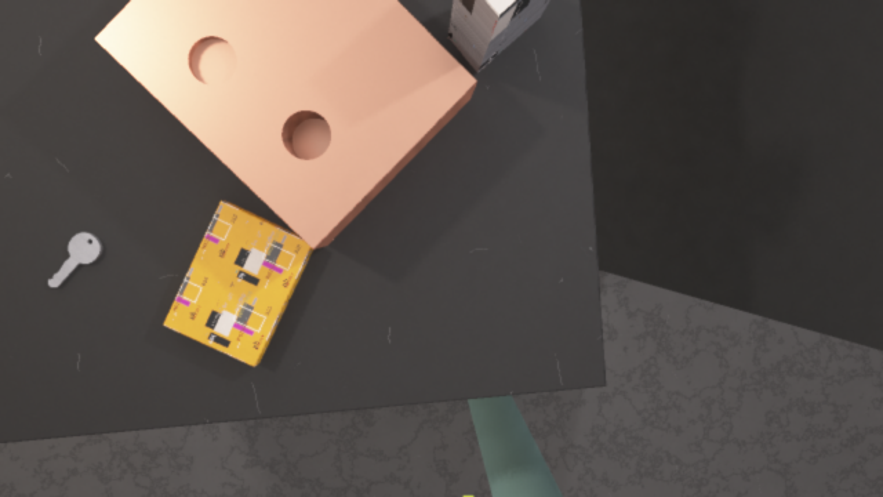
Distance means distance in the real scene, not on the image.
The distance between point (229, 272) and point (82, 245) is 120 millimetres.
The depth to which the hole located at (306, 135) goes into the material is 30 millimetres.
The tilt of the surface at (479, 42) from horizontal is 90 deg.
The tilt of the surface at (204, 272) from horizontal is 0 deg.
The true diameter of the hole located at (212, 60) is 33 millimetres.
